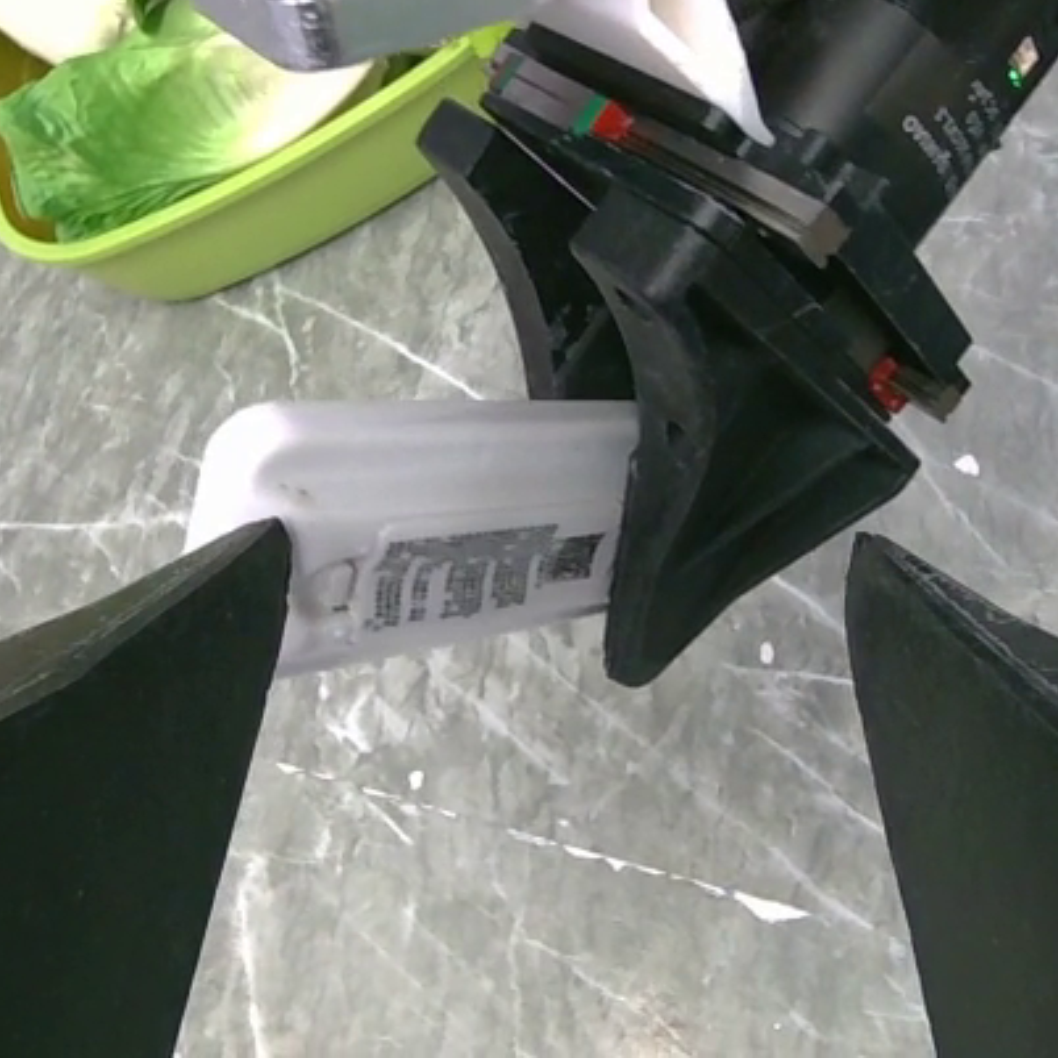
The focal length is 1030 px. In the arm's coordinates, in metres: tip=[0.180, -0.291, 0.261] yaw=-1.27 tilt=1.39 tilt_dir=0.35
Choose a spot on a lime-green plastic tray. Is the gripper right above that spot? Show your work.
Lime-green plastic tray: pixel (356, 164)
Where the gripper would land: (764, 816)
Gap right in the picture ≈ -0.165 m
Gap up in the picture ≈ 0.278 m
Picture right, in the arm's axes = (cos(yaw), sin(yaw)) = (cos(-1.27), sin(-1.27)) = (0.296, -0.955)
Picture up, in the arm's axes = (-sin(yaw), cos(yaw)) = (0.955, 0.296)
Move = gap right × picture right + gap up × picture up = -0.165 × (0.296, -0.955) + 0.278 × (0.955, 0.296) = (0.217, 0.240) m
Target = tip + move = (0.180, -0.291) + (0.217, 0.240) = (0.397, -0.051) m
Length of the move = √(0.217² + 0.240²) = 0.324 m
Lined up (within 0.02 m)? 0.324 ≥ 0.02, so no
